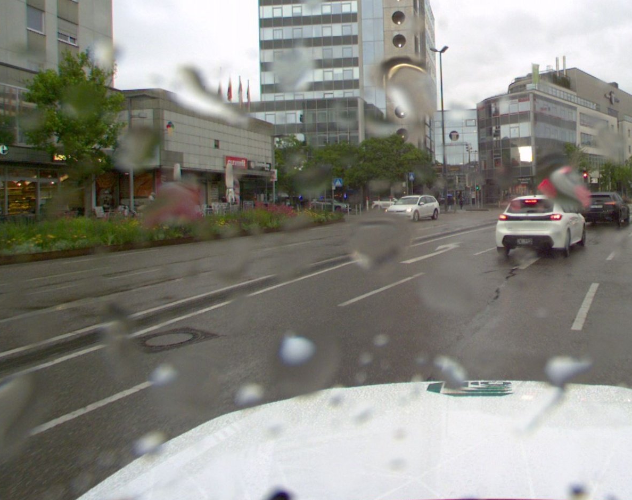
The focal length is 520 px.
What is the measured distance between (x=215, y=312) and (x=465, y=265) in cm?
523

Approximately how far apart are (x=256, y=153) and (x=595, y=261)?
3723 cm

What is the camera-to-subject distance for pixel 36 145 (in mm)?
27065

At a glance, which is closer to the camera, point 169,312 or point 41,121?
point 169,312

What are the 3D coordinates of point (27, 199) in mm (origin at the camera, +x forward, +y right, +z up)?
(35142, -15534, 3170)

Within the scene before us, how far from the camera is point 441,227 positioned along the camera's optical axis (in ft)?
72.3

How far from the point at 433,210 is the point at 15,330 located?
79.7 feet

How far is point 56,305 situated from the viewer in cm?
920

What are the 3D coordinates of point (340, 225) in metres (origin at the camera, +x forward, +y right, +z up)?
(27.05, 1.49, 1.25)

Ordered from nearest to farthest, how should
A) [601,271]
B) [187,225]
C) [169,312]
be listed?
[169,312], [601,271], [187,225]

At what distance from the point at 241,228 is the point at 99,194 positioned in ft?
64.1

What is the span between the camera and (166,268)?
12.9 meters

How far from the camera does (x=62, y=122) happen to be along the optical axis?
86.1 ft

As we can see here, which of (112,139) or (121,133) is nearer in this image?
(112,139)

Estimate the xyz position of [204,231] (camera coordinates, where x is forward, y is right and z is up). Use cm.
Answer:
(2004, -359, 72)

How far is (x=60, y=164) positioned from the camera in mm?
30162

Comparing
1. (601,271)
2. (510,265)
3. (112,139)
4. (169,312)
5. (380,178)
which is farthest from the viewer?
(380,178)

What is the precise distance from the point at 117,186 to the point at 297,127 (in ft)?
156

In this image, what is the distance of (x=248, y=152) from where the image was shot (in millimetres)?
43491

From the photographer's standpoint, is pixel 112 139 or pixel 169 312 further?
pixel 112 139

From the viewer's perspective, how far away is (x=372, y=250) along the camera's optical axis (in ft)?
48.2

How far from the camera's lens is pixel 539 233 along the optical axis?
34.9 feet

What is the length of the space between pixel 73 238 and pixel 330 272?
9.10m
